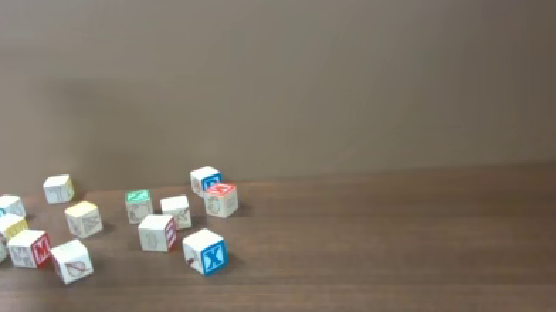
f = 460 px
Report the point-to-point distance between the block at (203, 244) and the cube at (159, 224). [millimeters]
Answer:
72mm
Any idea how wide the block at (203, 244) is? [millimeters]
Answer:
43mm
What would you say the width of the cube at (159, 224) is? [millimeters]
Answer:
38mm
